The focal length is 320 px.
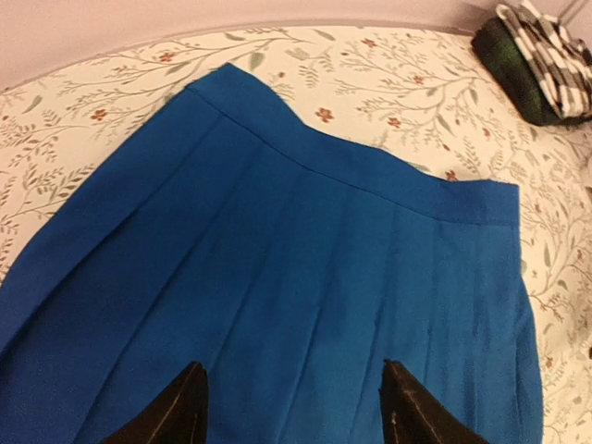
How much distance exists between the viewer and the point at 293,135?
0.850ft

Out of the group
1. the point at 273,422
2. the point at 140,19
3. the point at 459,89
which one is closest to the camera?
the point at 273,422

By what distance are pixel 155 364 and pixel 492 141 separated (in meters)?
0.409

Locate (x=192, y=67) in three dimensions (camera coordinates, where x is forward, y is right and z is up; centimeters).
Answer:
(27.9, -10.0, 15.0)

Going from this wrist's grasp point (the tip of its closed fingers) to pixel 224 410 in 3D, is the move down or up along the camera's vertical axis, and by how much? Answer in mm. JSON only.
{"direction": "down", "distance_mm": 71}

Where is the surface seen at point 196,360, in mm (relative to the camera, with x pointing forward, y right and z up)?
(183, -62, -92)

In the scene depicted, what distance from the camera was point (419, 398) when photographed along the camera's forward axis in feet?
0.224

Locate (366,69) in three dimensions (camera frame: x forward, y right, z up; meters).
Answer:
(0.321, 0.082, 0.166)

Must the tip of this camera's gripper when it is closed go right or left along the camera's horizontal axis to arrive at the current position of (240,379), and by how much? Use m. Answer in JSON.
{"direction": "left", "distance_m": 0.035}

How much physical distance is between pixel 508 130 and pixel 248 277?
14.80 inches

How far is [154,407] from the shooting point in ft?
0.210

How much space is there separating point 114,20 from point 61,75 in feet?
0.267

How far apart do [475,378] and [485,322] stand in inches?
1.99

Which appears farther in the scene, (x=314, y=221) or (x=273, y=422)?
(x=314, y=221)

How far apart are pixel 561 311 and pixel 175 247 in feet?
1.336

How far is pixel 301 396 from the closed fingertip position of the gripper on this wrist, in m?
0.115

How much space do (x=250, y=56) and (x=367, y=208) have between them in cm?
19.6

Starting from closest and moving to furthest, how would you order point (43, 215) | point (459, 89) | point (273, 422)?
point (273, 422) < point (43, 215) < point (459, 89)

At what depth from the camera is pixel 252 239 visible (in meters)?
0.223

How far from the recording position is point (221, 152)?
0.785 ft

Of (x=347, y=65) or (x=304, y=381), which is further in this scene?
(x=347, y=65)

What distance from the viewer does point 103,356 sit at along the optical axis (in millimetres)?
167

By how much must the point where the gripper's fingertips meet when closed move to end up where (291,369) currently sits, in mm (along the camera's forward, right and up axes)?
(100, -1, -49)

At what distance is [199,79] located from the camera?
25.9 cm

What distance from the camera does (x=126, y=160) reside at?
21.5 cm

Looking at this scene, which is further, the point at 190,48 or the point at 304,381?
the point at 190,48

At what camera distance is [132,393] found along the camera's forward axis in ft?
0.536
